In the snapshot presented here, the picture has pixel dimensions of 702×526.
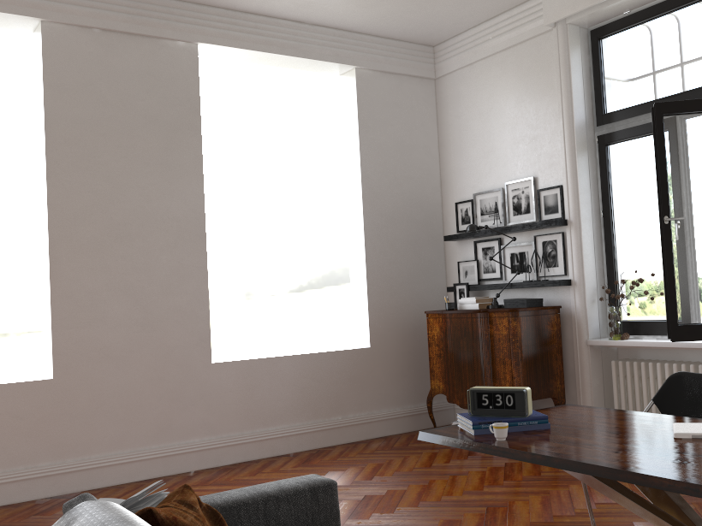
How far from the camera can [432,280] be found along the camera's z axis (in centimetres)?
789

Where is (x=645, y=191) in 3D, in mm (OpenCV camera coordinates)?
(2446, -598, 6241)

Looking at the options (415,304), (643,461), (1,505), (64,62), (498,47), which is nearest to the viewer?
(643,461)

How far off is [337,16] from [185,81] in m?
1.58

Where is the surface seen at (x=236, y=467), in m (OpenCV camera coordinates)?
(-0.96, 1.72, 6.42)

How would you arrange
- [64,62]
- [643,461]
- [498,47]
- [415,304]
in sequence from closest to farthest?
[643,461], [64,62], [498,47], [415,304]

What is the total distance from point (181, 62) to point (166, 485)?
3.51 meters

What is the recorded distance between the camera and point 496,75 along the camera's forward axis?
730cm

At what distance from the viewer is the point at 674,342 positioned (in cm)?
569

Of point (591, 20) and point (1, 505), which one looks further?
point (591, 20)

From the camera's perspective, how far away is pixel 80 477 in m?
5.89

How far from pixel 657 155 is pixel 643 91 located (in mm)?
1000

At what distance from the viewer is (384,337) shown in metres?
7.52

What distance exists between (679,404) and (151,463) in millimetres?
4095

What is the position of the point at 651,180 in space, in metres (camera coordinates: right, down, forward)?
(2.48, -0.69, 6.19)

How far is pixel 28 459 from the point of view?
5716 millimetres

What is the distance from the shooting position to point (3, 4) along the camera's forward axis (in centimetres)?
580

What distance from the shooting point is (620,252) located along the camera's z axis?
6460 millimetres

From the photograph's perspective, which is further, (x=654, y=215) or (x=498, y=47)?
(x=498, y=47)

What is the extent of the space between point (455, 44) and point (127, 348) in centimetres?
439

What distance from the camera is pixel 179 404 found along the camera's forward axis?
6358 mm

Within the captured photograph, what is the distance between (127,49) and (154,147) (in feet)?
2.73

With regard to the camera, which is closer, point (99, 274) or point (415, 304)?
point (99, 274)
